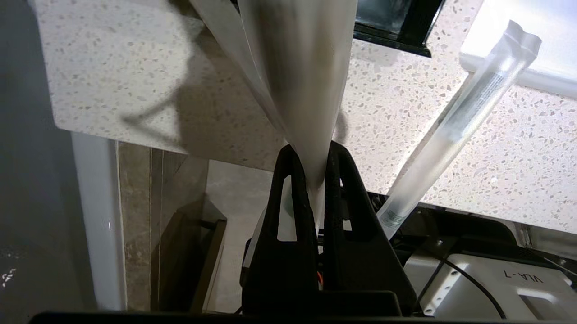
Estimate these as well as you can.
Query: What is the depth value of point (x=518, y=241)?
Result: Its depth is about 47.4 centimeters.
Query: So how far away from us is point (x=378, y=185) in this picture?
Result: Roughly 28.2 centimeters from the viewpoint.
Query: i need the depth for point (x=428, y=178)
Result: The depth is 26.5 centimeters.
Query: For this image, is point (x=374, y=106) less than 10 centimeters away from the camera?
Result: No
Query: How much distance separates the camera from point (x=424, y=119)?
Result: About 25.0 centimeters.
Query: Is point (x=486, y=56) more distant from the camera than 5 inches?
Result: Yes
